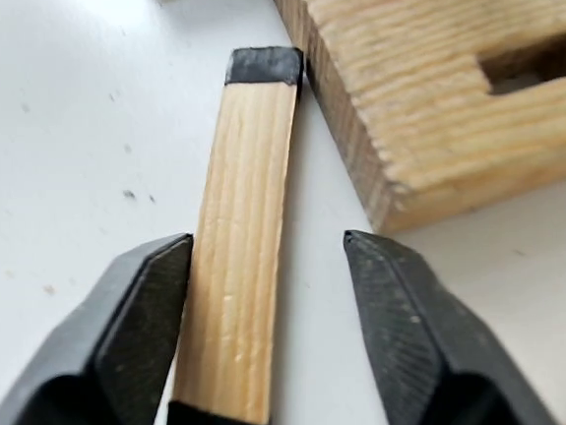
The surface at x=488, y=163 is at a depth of 7.0 centimeters.
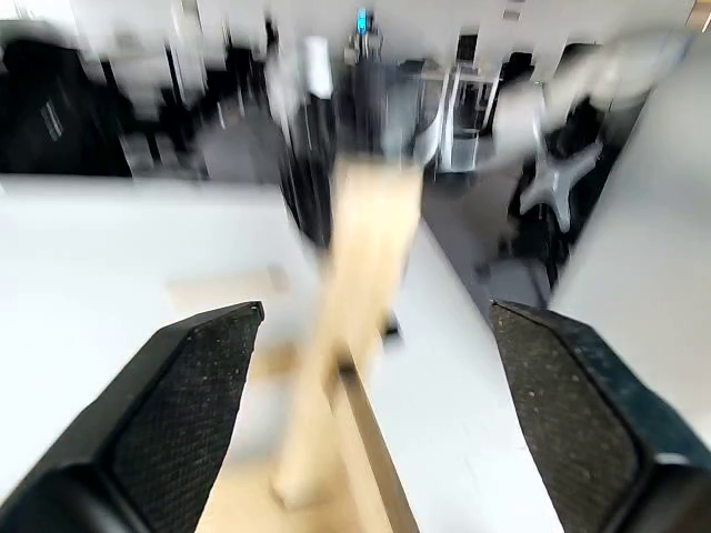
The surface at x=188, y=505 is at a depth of 6.3 centimeters.
